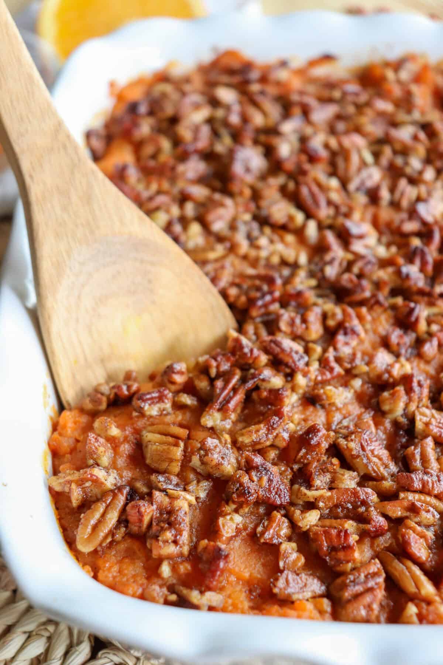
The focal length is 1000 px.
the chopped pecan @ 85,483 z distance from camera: 32.6 cm
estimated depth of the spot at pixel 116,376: 37.1 cm
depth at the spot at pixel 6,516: 30.3 cm
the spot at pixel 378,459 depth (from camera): 33.5 cm
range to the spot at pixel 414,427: 34.6 cm
